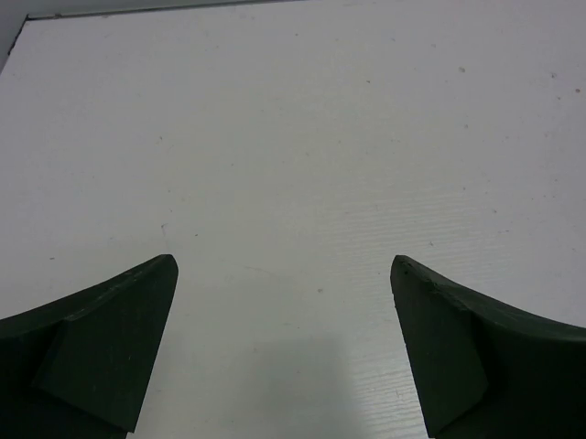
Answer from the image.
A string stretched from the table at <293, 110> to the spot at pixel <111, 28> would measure 263 millimetres.
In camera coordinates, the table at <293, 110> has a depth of 329 millimetres.
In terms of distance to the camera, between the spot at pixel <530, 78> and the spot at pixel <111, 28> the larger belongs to the spot at pixel <111, 28>.
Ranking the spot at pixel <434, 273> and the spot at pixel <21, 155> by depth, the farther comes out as the spot at pixel <21, 155>.
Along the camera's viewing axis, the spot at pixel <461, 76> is 353 millimetres out.
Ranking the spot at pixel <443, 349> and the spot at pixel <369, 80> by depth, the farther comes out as the spot at pixel <369, 80>.
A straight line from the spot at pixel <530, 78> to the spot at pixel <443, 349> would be 364 millimetres long.
